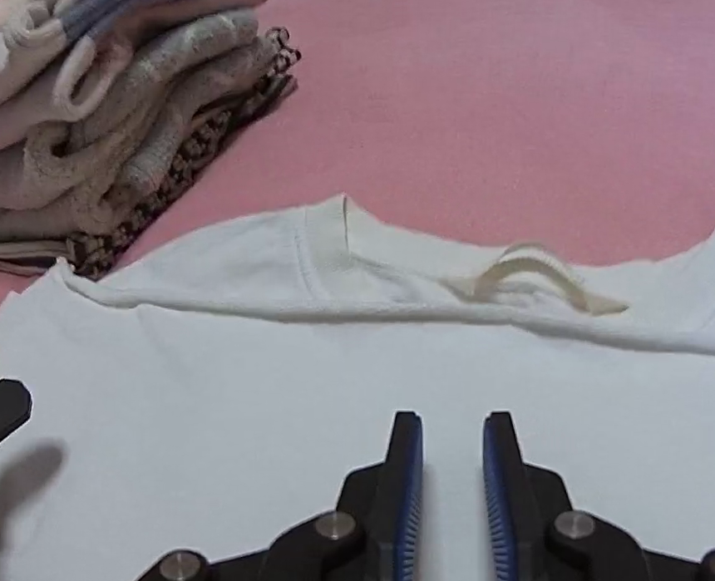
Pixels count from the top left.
Operator: Does the point at <59, 27> appear deeper in the image than the white shirt at <614, 425>?
(A) Yes (B) No
Robot: (A) Yes
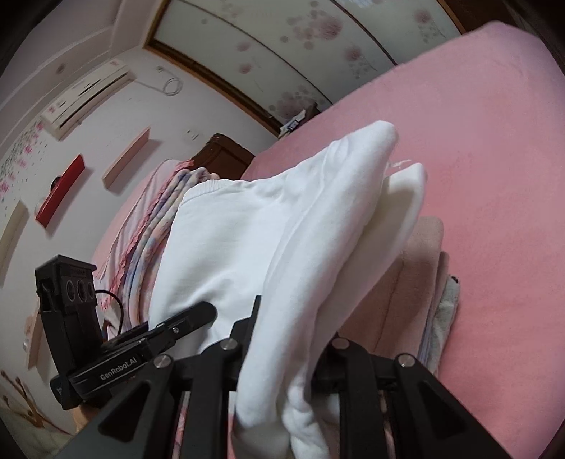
Operator: Does the point at <110, 219> appear deeper in the image than the point at <267, 141>?
(A) No (B) Yes
Robot: (A) No
